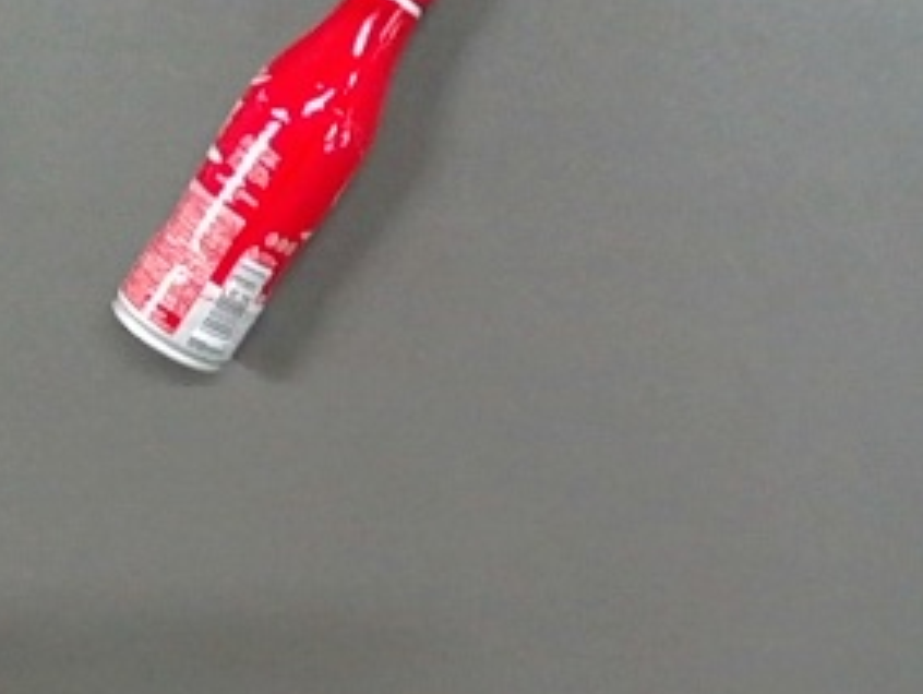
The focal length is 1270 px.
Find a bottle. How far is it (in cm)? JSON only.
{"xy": [296, 135], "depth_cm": 48.1}
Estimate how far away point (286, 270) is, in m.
0.539
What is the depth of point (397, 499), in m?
0.557
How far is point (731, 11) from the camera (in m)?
0.508
